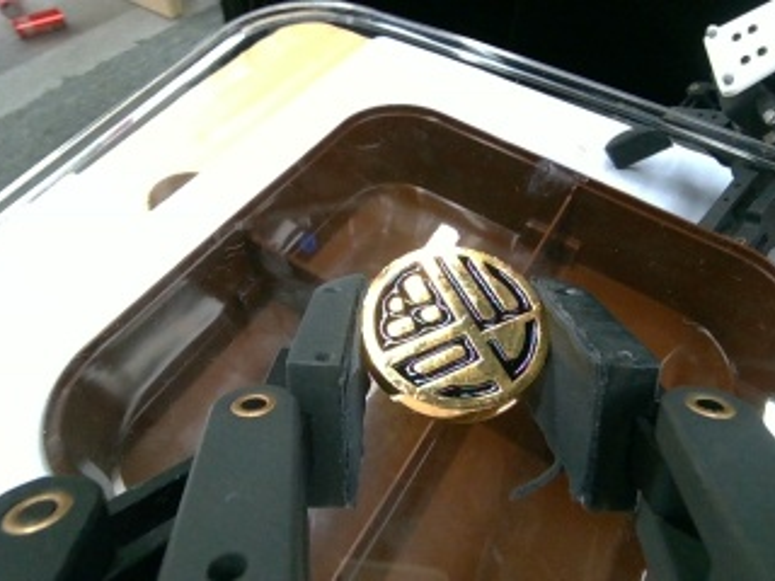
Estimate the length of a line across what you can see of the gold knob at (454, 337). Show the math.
Real size ≈ 3.3 cm
Opposite edges: (454, 245), (454, 420)
Apparent size = 420 - 245 = 175 px
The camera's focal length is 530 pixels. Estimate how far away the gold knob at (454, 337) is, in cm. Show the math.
Distance from the camera = focal length · real size / apparent size = 530 · 3.3 / 175 = 10.0 cm
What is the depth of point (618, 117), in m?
0.38
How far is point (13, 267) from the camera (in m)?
0.30
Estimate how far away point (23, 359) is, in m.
0.27
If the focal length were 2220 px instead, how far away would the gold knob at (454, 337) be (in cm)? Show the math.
Distance from the camera = focal length · real size / apparent size = 2220 · 3.3 / 175 = 41.9 cm
